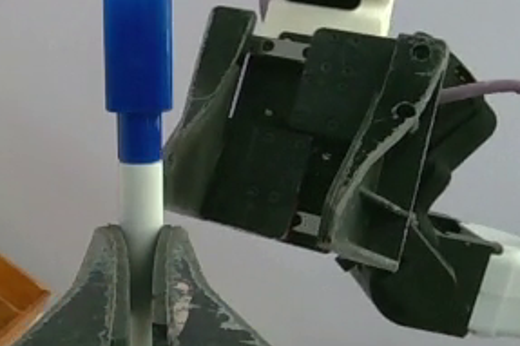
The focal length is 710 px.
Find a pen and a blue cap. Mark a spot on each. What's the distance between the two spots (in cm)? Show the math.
Pen: at (142, 200), depth ≈ 13.9 cm
Blue cap: at (138, 48), depth ≈ 13.2 cm
Offset across the image ≈ 2.9 cm
Depth offset = 13.9 - 13.2 = 0.7 cm
Total distance = sqrt(offset across the image^2 + depth offset^2) = sqrt(2.9^2 + 0.7^2) = 3.0 cm
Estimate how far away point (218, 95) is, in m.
0.311
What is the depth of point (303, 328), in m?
0.807
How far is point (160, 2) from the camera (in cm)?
13.1
